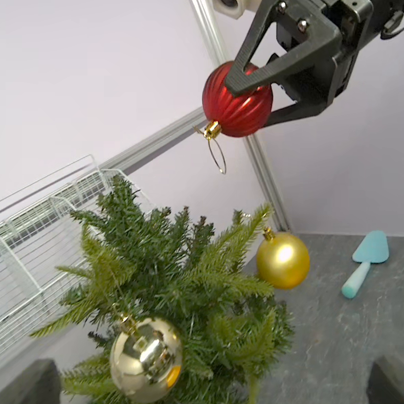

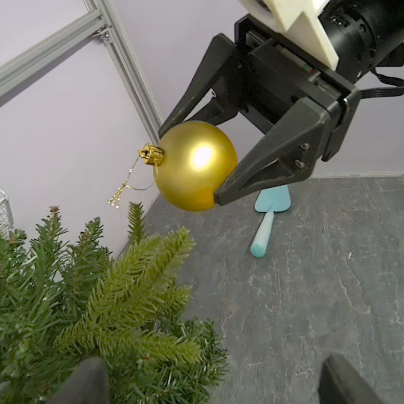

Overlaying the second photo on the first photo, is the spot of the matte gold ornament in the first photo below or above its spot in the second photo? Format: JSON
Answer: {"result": "below"}
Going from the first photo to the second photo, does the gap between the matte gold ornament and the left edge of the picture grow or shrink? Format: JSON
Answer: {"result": "shrink"}
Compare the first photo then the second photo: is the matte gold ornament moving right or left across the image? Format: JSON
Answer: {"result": "left"}
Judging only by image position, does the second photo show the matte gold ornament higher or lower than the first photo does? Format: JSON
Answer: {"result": "higher"}
